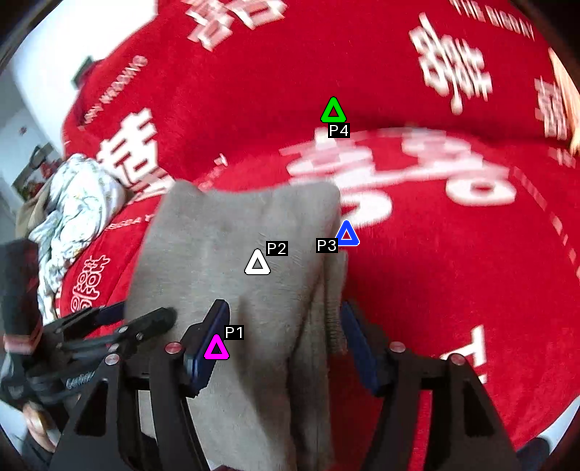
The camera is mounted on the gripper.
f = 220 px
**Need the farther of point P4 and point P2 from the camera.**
point P4

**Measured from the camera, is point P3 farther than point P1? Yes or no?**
yes

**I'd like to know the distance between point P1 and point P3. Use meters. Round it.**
0.16 meters

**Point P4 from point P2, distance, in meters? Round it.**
0.34 meters

